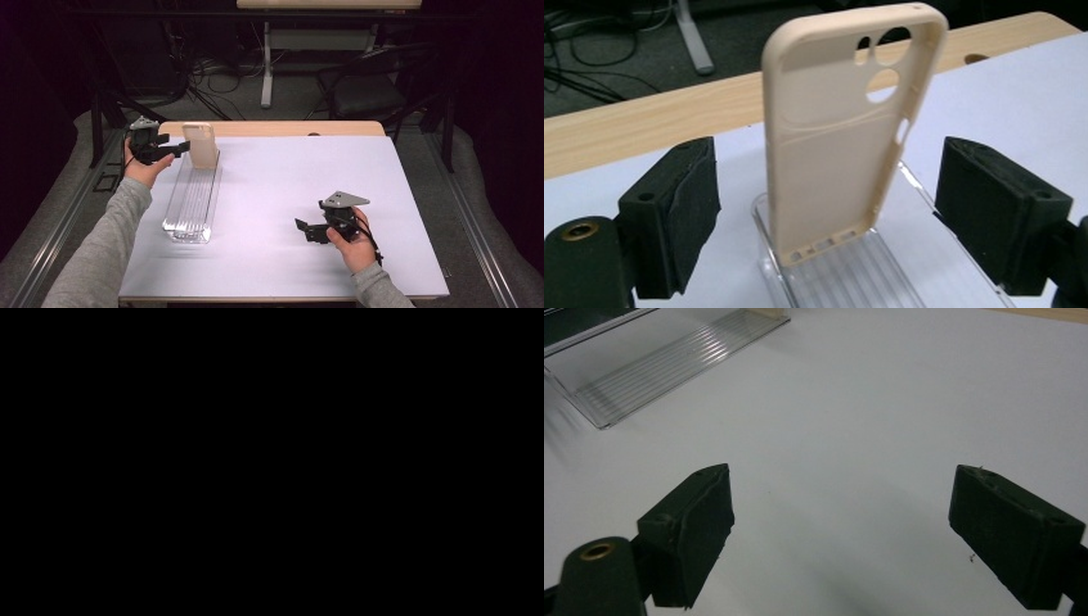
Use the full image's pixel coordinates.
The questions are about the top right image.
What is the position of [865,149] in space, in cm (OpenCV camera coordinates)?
(2.8, -0.3, 19.0)

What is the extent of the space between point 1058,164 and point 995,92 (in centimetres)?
10.7

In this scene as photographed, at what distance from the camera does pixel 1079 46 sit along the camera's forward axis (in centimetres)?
48.7

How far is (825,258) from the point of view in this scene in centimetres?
24.0

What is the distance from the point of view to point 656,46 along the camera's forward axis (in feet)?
4.62

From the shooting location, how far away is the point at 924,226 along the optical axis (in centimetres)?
26.9

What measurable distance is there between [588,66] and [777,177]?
1.47m

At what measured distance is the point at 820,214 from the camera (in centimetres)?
21.8

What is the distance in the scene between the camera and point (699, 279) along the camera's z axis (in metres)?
0.22

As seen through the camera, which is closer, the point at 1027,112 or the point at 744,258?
the point at 744,258

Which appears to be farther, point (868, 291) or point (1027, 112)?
point (1027, 112)

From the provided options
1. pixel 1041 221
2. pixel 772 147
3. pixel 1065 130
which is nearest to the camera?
pixel 1041 221

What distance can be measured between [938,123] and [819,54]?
252 mm

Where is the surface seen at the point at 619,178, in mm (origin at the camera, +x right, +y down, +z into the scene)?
(-158, 20, 263)

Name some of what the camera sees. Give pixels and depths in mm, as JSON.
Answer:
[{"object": "beige phone case", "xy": [843, 129], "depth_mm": 170}]

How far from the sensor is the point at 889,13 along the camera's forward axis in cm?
13.0

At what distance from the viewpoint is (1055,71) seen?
0.44 m

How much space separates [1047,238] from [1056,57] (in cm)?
50.2
